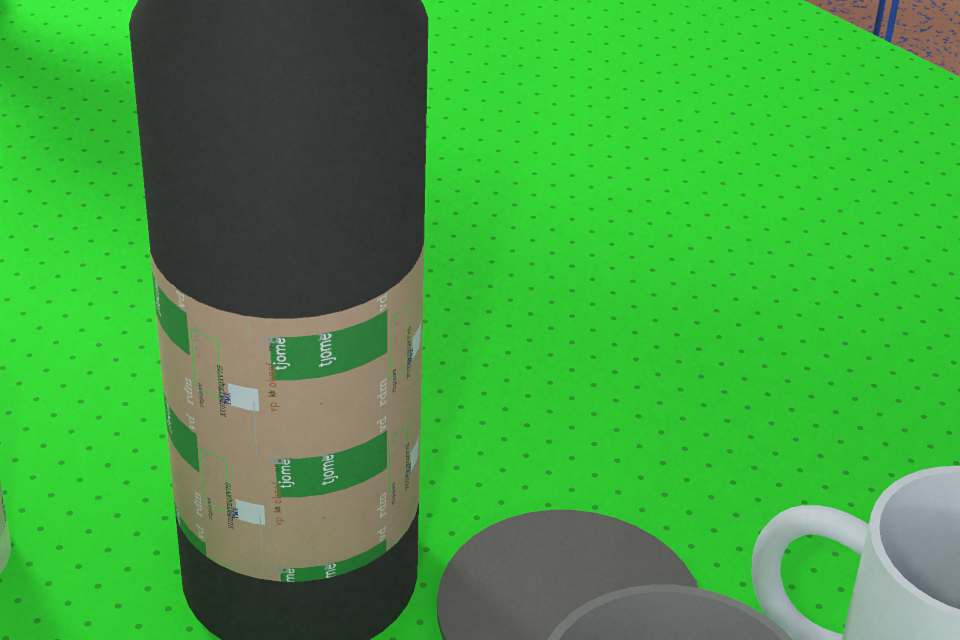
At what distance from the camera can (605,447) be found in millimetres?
749

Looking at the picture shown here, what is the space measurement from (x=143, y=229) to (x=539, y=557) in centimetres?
27.3

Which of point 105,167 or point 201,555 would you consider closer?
point 201,555

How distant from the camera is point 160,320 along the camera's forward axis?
592mm

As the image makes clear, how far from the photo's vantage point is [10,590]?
67.7cm

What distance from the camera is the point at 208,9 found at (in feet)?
1.673

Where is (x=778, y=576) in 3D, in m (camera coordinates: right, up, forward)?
(0.102, -0.088, 0.634)

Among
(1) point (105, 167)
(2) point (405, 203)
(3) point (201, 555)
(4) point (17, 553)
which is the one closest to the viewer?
(2) point (405, 203)

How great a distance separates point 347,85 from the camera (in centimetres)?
51.6

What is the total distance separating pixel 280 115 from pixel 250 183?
25mm

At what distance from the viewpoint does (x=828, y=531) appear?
605mm

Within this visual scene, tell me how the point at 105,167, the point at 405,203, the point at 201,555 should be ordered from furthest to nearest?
the point at 105,167 → the point at 201,555 → the point at 405,203

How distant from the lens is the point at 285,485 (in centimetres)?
60.3

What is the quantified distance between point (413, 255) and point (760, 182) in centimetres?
36.2

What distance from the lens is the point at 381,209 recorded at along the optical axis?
550mm

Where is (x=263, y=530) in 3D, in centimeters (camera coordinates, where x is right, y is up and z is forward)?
(-7.2, -7.0, 61.7)

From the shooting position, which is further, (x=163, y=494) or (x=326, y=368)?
(x=163, y=494)

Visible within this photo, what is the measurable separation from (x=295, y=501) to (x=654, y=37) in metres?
0.480

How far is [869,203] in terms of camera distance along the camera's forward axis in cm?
89.1

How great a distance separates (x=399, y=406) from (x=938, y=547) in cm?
19.0

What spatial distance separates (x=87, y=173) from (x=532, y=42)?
0.842 feet

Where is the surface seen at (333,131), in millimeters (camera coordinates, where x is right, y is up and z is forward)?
(-41, 53, 522)
